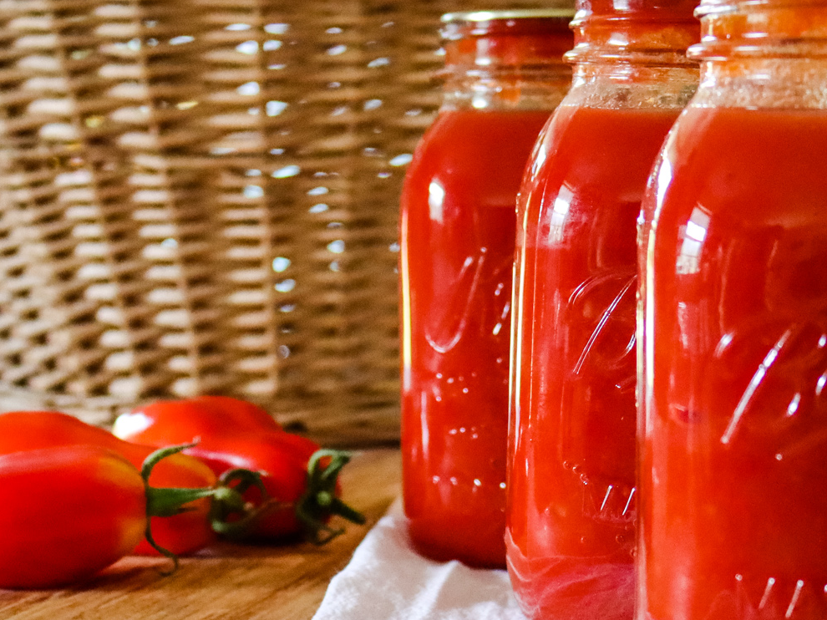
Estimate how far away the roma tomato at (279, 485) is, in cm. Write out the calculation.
Opposite edges: (190, 450), (346, 463)
Actual size ≈ 8.8 cm
Size in the image = √((346 - 190)² + (463 - 450)²) = 157 px
Focal length ≈ 1560 px
Distance from the camera = focal length · actual size / size in the image = 1560 · 8.8 / 157 = 87.4 cm
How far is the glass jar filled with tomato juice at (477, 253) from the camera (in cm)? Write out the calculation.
Opposite edges: (508, 11), (431, 559)
Actual size ≈ 27.2 cm
Size in the image = √((508 - 431)² + (559 - 11)²) = 553 px
Distance from the camera = focal length · actual size / size in the image = 1560 · 27.2 / 553 = 76.7 cm
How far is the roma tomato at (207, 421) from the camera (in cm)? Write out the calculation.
Opposite edges: (112, 431), (271, 415)
Actual size ≈ 9.5 cm
Size in the image = √((271 - 112)² + (431 - 415)²) = 160 px
Distance from the camera = focal length · actual size / size in the image = 1560 · 9.5 / 160 = 92.6 cm
